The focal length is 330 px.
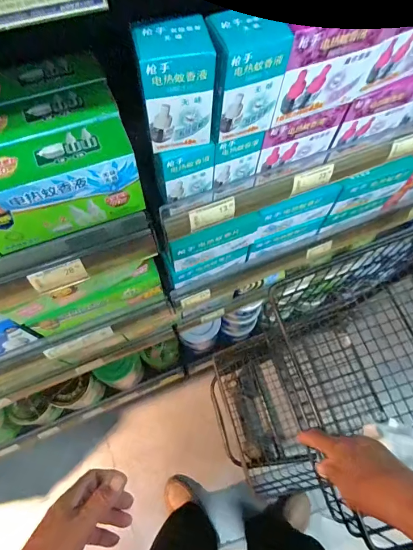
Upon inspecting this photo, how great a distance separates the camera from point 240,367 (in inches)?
44.84

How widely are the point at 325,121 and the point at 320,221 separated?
0.30 m

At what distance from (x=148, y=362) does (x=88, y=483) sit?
701 millimetres

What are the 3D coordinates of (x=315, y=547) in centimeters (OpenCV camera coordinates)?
(22.6, 56.4, 69.0)

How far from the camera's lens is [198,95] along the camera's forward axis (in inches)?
11.60

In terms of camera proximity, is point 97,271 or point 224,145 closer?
point 224,145

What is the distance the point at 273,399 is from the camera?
1.10 m

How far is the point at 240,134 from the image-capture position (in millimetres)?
356

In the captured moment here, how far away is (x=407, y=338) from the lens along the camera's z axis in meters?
0.69

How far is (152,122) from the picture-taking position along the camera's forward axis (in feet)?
1.01

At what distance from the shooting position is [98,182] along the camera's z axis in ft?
1.19

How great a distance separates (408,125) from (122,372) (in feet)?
2.93

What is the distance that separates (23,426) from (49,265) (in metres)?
0.88

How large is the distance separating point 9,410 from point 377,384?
100.7cm

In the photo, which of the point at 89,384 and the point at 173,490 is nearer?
the point at 89,384

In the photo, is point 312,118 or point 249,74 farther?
point 312,118

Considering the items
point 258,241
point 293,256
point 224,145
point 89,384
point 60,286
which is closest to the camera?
point 224,145

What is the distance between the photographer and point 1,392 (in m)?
0.74

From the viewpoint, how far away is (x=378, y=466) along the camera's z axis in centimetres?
34.6

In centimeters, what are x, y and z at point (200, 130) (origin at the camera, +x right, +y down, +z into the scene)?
(-0.6, -14.4, 33.4)

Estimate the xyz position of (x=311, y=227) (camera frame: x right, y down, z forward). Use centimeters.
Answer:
(21.3, -9.7, 67.7)

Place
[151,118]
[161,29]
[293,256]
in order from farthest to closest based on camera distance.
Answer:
[293,256] > [151,118] > [161,29]

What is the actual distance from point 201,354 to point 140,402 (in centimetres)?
31.4
